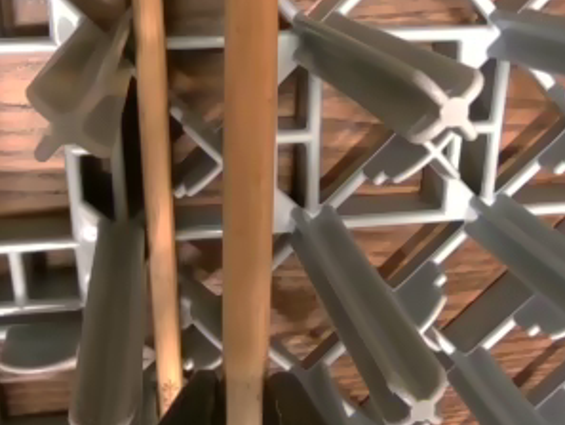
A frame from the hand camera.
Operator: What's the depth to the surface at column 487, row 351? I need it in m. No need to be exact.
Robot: roughly 0.20 meters
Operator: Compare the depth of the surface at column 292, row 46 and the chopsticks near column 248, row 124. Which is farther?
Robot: the surface at column 292, row 46
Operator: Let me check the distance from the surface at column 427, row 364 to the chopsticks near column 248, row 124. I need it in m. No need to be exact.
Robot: roughly 0.06 meters
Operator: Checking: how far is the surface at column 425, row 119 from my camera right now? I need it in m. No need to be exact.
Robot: roughly 0.09 meters
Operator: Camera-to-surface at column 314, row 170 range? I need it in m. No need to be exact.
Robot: roughly 0.17 meters
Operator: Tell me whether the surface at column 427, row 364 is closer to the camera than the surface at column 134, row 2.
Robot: yep
